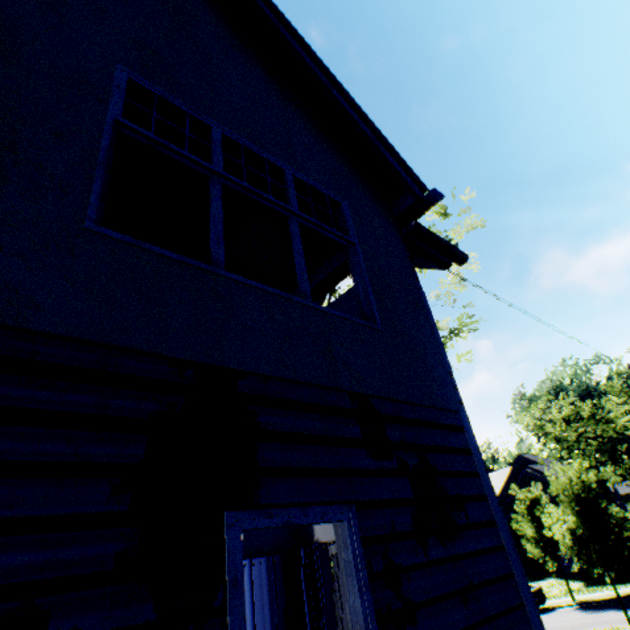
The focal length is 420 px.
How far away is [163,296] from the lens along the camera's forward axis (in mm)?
2975

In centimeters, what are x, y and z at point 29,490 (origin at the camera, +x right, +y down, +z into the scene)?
(-123, 77, 199)

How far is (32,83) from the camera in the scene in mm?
3215

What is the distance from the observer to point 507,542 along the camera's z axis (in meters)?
4.04

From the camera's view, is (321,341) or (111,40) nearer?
(321,341)

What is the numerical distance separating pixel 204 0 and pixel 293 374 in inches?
224

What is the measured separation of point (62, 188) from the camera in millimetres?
2916

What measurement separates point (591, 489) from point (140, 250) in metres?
20.8

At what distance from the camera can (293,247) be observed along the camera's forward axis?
14.5 feet

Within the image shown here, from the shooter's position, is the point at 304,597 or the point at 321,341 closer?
the point at 321,341

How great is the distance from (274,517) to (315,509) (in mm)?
334

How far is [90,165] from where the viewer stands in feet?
10.4

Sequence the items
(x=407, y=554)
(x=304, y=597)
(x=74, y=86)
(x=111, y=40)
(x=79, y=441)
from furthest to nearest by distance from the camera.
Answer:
(x=304, y=597) → (x=111, y=40) → (x=74, y=86) → (x=407, y=554) → (x=79, y=441)

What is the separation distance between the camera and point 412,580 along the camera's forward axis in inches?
121

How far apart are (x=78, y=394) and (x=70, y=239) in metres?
1.02

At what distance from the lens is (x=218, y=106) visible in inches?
188

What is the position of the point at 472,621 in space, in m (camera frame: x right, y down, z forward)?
(1.24, 2.39, 3.23)

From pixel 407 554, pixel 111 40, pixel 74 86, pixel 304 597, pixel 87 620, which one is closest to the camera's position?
pixel 87 620

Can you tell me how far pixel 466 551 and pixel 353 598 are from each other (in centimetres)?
136

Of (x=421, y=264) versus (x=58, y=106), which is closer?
(x=58, y=106)

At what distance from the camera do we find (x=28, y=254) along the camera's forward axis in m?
2.54

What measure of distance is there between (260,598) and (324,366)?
4.99 m

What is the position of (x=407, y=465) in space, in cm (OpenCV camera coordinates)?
(84, 133, 369)
